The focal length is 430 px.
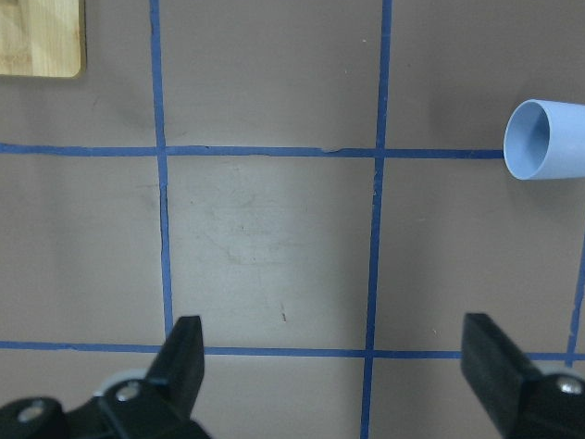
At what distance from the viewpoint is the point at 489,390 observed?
0.400 ft

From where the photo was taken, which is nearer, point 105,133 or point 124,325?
point 105,133

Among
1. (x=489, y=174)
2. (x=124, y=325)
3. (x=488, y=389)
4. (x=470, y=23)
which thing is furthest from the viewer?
(x=124, y=325)

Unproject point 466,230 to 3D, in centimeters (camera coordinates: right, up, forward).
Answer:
(19.6, -1.2, 48.4)

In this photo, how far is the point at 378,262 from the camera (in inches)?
19.49

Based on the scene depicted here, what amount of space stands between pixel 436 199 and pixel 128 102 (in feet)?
1.157

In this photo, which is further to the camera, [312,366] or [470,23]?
[312,366]

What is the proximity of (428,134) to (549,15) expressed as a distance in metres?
0.169

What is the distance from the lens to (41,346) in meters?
0.532

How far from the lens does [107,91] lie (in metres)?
0.468

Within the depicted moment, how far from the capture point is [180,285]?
1.672 ft

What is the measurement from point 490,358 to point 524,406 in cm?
2.0

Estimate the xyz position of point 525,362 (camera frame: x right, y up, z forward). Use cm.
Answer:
(5.9, -3.7, 10.9)

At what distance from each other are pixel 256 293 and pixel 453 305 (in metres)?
0.230

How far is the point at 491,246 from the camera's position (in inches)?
19.17

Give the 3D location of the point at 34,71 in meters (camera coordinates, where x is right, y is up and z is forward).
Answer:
(-0.272, 0.156, 0.459)

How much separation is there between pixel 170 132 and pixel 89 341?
272 millimetres

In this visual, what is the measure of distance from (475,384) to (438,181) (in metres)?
0.369

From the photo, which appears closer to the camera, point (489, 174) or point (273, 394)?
point (489, 174)

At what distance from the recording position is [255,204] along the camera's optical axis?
19.16 inches

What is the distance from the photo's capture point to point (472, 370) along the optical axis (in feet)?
0.443

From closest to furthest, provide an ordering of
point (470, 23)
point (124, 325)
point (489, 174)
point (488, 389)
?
point (488, 389)
point (470, 23)
point (489, 174)
point (124, 325)

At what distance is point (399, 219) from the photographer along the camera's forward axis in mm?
484
